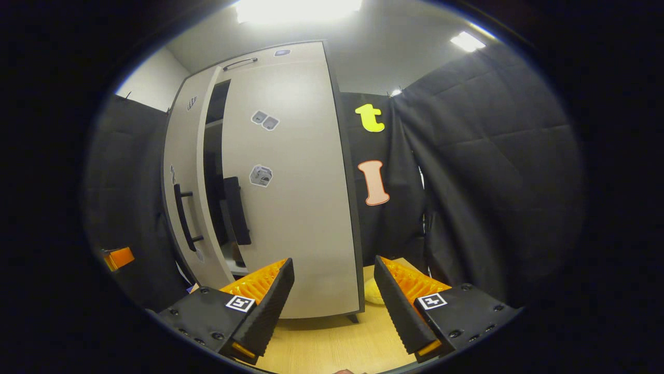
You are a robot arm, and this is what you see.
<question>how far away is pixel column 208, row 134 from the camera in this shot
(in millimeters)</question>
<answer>The depth is 366 mm.</answer>
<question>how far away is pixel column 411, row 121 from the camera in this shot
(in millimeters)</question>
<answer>The depth is 992 mm.</answer>
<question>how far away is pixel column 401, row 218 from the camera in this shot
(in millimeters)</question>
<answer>The depth is 1011 mm.</answer>
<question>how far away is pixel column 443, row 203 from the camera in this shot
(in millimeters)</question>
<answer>The depth is 789 mm.</answer>
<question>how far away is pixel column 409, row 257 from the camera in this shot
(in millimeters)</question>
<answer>The depth is 970 mm.</answer>
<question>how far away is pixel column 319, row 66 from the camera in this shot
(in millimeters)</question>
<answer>The depth is 292 mm.</answer>
